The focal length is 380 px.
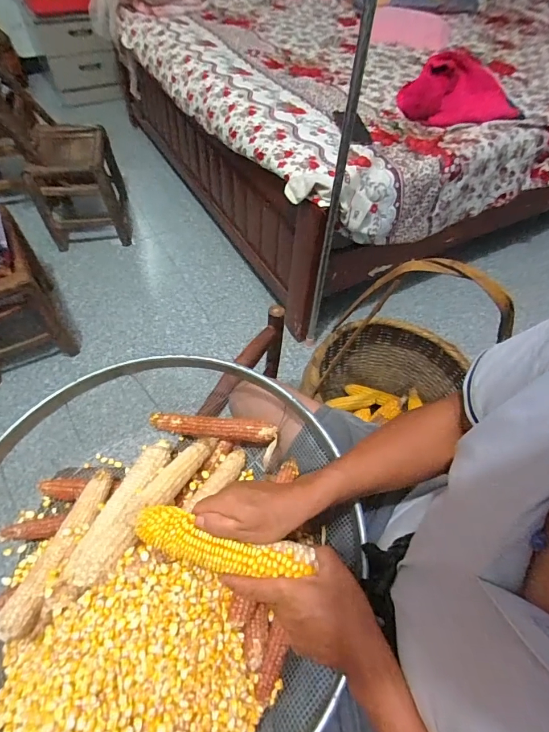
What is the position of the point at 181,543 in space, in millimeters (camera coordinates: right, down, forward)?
(-103, 196, 425)

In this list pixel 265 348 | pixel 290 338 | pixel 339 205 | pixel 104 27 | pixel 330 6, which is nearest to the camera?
pixel 265 348

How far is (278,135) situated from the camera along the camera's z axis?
0.983m

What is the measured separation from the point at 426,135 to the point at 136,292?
1.012 metres

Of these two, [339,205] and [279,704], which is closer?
[279,704]

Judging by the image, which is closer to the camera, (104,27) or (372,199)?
(372,199)

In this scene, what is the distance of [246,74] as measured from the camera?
1172mm

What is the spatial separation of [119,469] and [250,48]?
4.883ft

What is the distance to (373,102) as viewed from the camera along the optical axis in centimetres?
116.4

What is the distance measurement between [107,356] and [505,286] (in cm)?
148.6

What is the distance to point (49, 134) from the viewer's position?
53.05 inches

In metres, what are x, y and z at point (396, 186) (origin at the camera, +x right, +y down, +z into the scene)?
(0.299, -0.441, 0.947)

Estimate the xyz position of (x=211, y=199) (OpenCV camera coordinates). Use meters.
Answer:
(-0.238, -0.631, 1.458)

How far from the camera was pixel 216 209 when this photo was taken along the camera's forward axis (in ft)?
4.806

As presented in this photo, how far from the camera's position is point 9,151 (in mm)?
1395

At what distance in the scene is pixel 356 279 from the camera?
118.5 centimetres

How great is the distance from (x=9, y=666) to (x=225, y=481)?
1.030 feet

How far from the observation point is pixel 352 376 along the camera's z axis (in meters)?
1.056

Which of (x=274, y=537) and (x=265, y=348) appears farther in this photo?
(x=265, y=348)

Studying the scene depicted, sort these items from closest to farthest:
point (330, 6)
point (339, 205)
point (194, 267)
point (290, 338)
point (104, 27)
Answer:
point (339, 205) < point (290, 338) < point (194, 267) < point (104, 27) < point (330, 6)

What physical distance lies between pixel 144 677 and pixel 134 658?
2.1 centimetres

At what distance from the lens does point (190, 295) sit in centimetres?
135.0

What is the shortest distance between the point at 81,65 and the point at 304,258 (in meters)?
2.077
